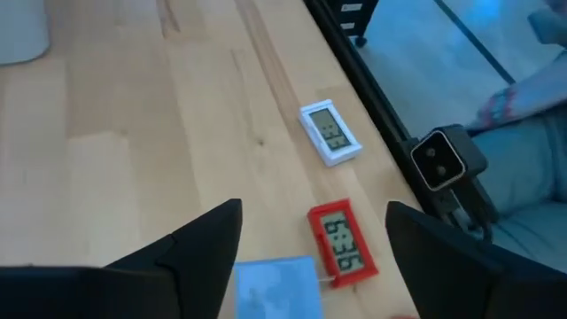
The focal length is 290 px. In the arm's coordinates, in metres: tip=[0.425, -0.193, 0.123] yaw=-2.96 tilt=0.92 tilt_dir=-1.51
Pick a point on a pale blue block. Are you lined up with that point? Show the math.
Pale blue block: at (276, 285)
Spot straight below the gripper: (277, 268)
Gap right in the picture ~ -0.001 m
Gap up in the picture ~ -0.011 m
Picture right, in the arm's axes = (cos(yaw), sin(yaw)) = (cos(-2.96), sin(-2.96)) = (-0.984, -0.181)
Picture up, in the arm's axes = (-sin(yaw), cos(yaw)) = (0.181, -0.984)
Move = gap right * picture right + gap up * picture up = -0.001 * (-0.984, -0.181) + (-0.011) * (0.181, -0.984) = (-0.001, 0.011) m
Goal = tip + move = (0.425, -0.193) + (-0.001, 0.011) = (0.424, -0.182) m
Distance to move = sqrt((-0.001)**2 + 0.011**2) = 0.011 m
Lined up (within 0.02 m)? 0.011 < 0.02, so yes
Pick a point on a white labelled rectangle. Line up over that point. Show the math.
White labelled rectangle: at (330, 133)
Spot straight below the gripper: (277, 268)
Gap right in the picture ~ 0.049 m
Gap up in the picture ~ 0.126 m
Picture right, in the arm's axes = (cos(yaw), sin(yaw)) = (cos(-2.96), sin(-2.96)) = (-0.984, -0.181)
Picture up, in the arm's axes = (-sin(yaw), cos(yaw)) = (0.181, -0.984)
Move = gap right * picture right + gap up * picture up = 0.049 * (-0.984, -0.181) + 0.126 * (0.181, -0.984) = (-0.025, -0.133) m
Goal = tip + move = (0.425, -0.193) + (-0.025, -0.133) = (0.400, -0.326) m
Distance to move = sqrt((-0.025)**2 + (-0.133)**2) = 0.135 m
Already lined up (within 0.02 m)? 0.135 >= 0.02, so no
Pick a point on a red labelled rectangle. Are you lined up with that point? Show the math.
Red labelled rectangle: at (341, 241)
Spot straight below the gripper: (277, 268)
Gap right in the picture ~ 0.051 m
Gap up in the picture ~ 0.025 m
Picture right, in the arm's axes = (cos(yaw), sin(yaw)) = (cos(-2.96), sin(-2.96)) = (-0.984, -0.181)
Picture up, in the arm's axes = (-sin(yaw), cos(yaw)) = (0.181, -0.984)
Move = gap right * picture right + gap up * picture up = 0.051 * (-0.984, -0.181) + 0.025 * (0.181, -0.984) = (-0.046, -0.034) m
Goal = tip + move = (0.425, -0.193) + (-0.046, -0.034) = (0.379, -0.227) m
Distance to move = sqrt((-0.046)**2 + (-0.034)**2) = 0.057 m
Lined up (within 0.02 m)? 0.057 >= 0.02, so no
